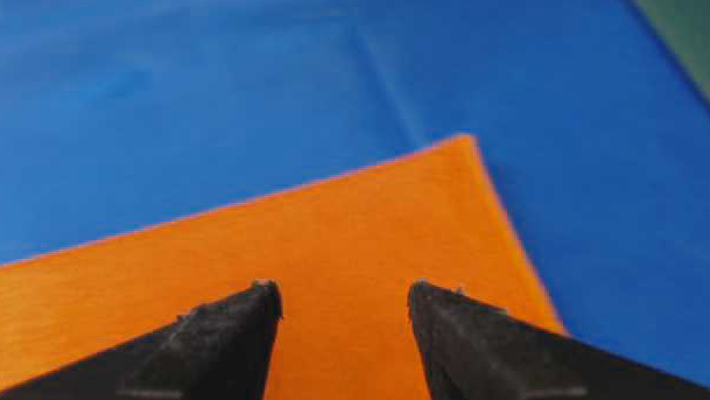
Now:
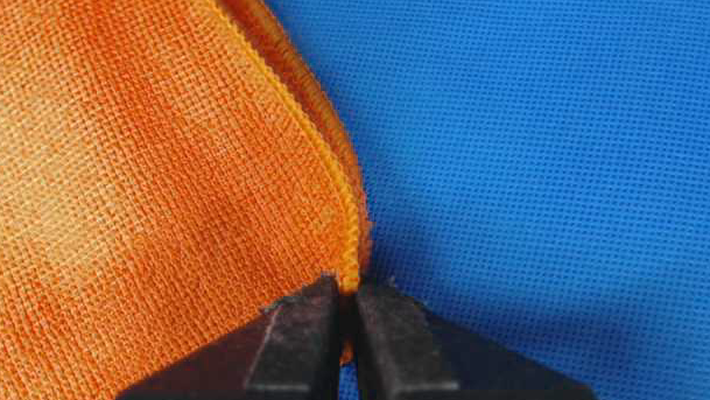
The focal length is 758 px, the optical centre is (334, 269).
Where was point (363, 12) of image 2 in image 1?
[582, 244]
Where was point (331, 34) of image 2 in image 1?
[565, 251]
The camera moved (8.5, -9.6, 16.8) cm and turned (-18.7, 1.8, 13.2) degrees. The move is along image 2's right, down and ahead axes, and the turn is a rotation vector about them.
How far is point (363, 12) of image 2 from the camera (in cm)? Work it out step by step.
In image 1: (582, 244)
Lens distortion: small
Corrected for the turn = (582, 244) rotated by (18.7, -1.8, -13.2) degrees = (532, -71)
Parallax in x = 532 − 363 = 169 px
Pixels from centre = 532 − 334 = 198 px
Depth = (focal length × move right − pixels from centre × move ahead) ÷ parallax = (758 × 8.5 − 198 × 16.8) ÷ 169 = (6443 − 3326.4) ÷ 169 = 3116.6 ÷ 169 = 18.4 cm
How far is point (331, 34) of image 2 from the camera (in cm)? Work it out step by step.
In image 1: (565, 251)
Lens distortion: small
Corrected for the turn = (565, 251) rotated by (18.7, -1.8, -13.2) degrees = (515, -59)
Parallax in x = 515 − 331 = 184 px
Pixels from centre = 515 − 334 = 181 px
Depth = (focal length × move right − pixels from centre × move ahead) ÷ parallax = (758 × 8.5 − 181 × 16.8) ÷ 184 = (6443 − 3040.8) ÷ 184 = 3402.2 ÷ 184 = 18.5 cm
